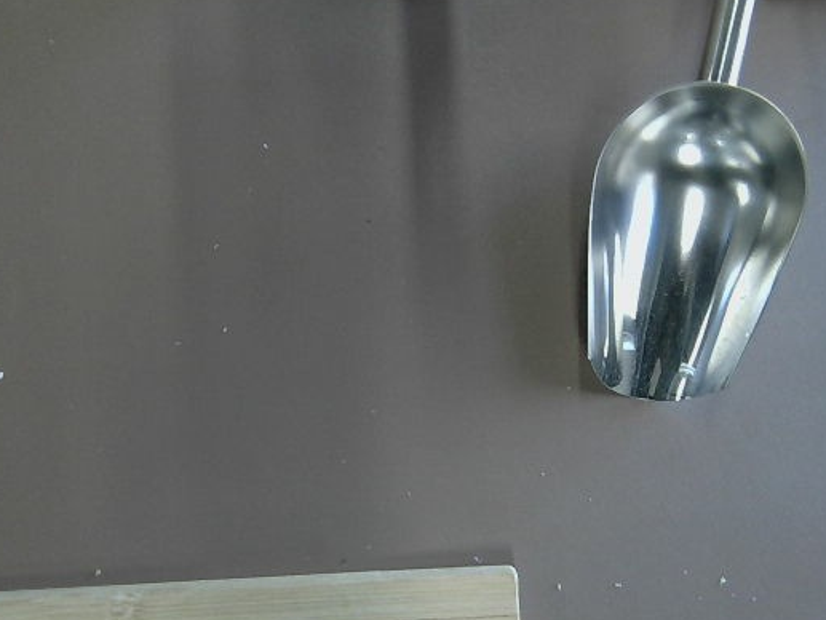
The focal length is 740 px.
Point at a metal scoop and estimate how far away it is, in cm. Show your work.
Position in the image: (702, 176)
Edge pixels: (595, 182), (804, 194)
Apparent size = sqrt((804 - 595)^2 + (194 - 182)^2) = 209 px
Actual size: about 9.5 cm
Distance = focal length * actual size / apparent size = 740 * 9.5 / 209 = 33.6 cm
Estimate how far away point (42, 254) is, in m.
0.38
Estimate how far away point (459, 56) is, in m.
0.38
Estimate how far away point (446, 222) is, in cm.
37.6
